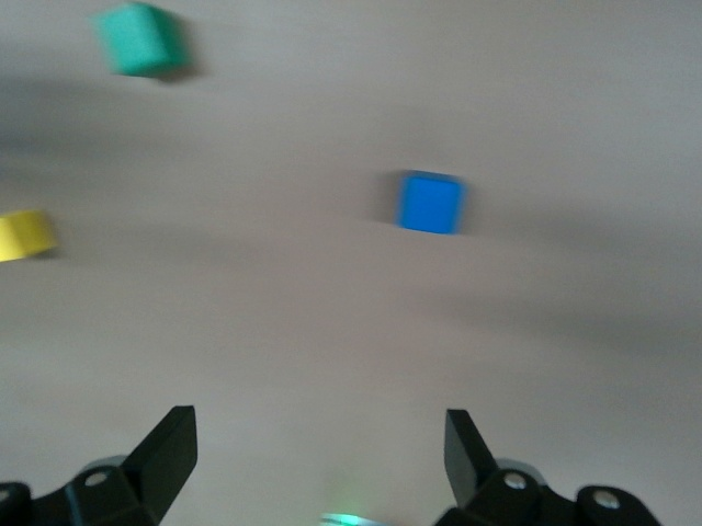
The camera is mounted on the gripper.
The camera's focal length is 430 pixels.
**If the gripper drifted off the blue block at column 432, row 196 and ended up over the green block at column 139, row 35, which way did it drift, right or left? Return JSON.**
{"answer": "left"}

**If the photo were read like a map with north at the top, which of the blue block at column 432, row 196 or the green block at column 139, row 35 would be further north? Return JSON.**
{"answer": "the green block"}

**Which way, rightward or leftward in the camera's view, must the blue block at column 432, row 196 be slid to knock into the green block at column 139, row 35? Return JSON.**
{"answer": "leftward"}

